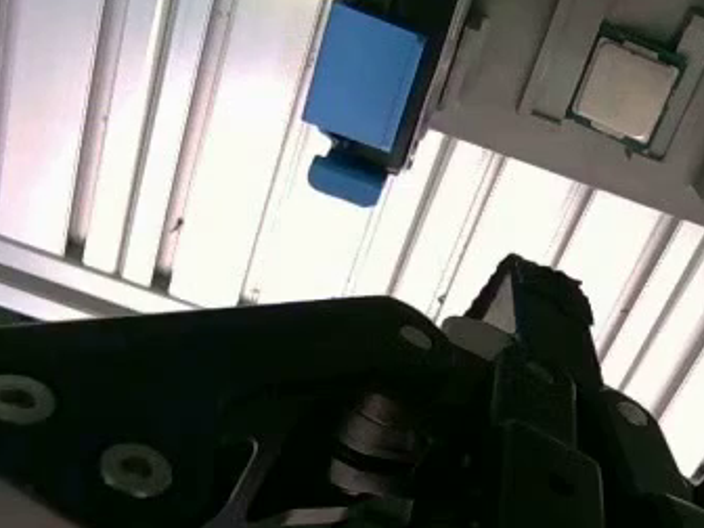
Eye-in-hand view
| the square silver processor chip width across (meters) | 0.032 |
